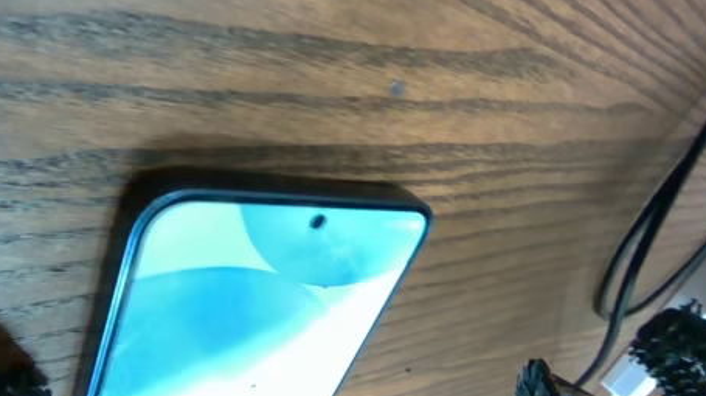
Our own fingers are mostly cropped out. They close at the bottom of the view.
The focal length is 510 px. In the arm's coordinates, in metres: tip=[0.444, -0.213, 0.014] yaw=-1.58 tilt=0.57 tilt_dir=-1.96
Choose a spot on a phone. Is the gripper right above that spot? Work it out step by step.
Phone: at (269, 255)
Spot straight below the gripper: (235, 329)
Offset right in the image ≈ 0.009 m
Offset up in the image ≈ 0.017 m
Image right, in the arm's axes = (cos(yaw), sin(yaw)) = (cos(-1.58), sin(-1.58)) = (-0.009, -1.000)
Image up, in the arm's axes = (-sin(yaw), cos(yaw)) = (1.000, -0.009)
Move = offset right * image right + offset up * image up = 0.009 * (-0.009, -1.000) + 0.017 * (1.000, -0.009) = (0.017, -0.009) m
New position = tip + move = (0.444, -0.213) + (0.017, -0.009) = (0.461, -0.222) m
Distance to move = sqrt(0.017^2 + (-0.009)^2) = 0.019 m
Lined up (within 0.02 m)? 0.019 < 0.02, so yes
